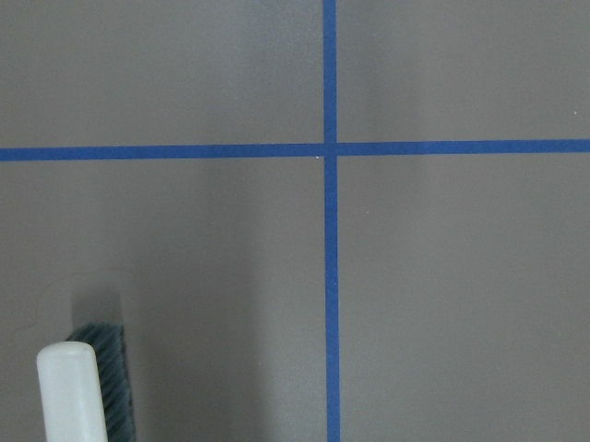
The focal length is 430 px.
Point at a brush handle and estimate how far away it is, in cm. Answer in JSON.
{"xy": [66, 364], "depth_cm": 26.9}
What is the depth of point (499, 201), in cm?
32.1
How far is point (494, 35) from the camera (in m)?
0.321
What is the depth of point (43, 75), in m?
0.326
